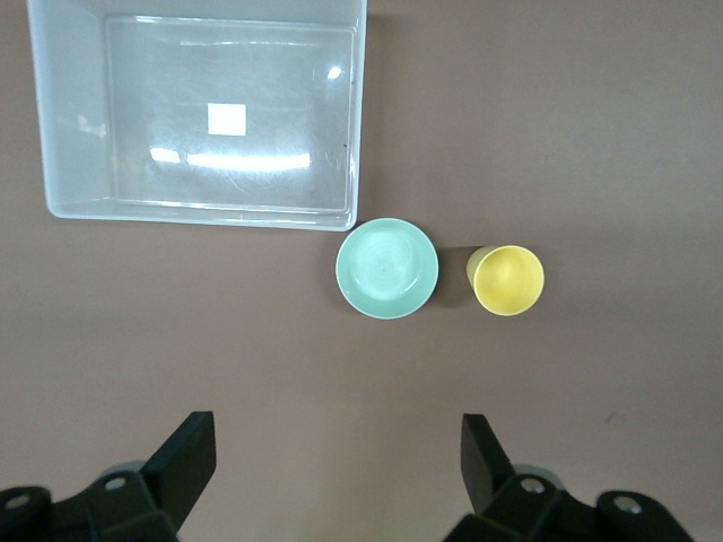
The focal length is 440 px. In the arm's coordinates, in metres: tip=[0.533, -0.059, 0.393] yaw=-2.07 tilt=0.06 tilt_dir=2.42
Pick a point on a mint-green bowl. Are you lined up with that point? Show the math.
Mint-green bowl: pixel (388, 264)
Going straight down, the gripper lands at: (361, 277)
Gap right in the image ≈ 0.034 m
Gap up in the image ≈ 0.016 m
Image right, in the arm's axes = (cos(yaw), sin(yaw)) = (cos(-2.07), sin(-2.07)) = (-0.479, -0.878)
Image up, in the arm's axes = (-sin(yaw), cos(yaw)) = (0.878, -0.479)
Move = gap right × image right + gap up × image up = 0.034 × (-0.479, -0.878) + 0.016 × (0.878, -0.479) = (-0.002, -0.038) m
Goal = tip + move = (0.533, -0.059) + (-0.002, -0.038) = (0.531, -0.097) m
Distance to move = √((-0.002)² + (-0.038)²) = 0.038 m
Lined up (within 0.02 m)? 0.038 ≥ 0.02, so no
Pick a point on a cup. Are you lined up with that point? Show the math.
Cup: pixel (505, 276)
Going straight down, the gripper lands at: (361, 277)
Gap right in the image ≈ 0.181 m
Gap up in the image ≈ 0.001 m
Image right, in the arm's axes = (cos(yaw), sin(yaw)) = (cos(-2.07), sin(-2.07)) = (-0.479, -0.878)
Image up, in the arm's axes = (-sin(yaw), cos(yaw)) = (0.878, -0.479)
Move = gap right × image right + gap up × image up = 0.181 × (-0.479, -0.878) + 0.001 × (0.878, -0.479) = (-0.086, -0.159) m
Goal = tip + move = (0.533, -0.059) + (-0.086, -0.159) = (0.447, -0.218) m
Distance to move = √((-0.086)² + (-0.159)²) = 0.181 m
Lined up (within 0.02 m)? 0.181 ≥ 0.02, so no
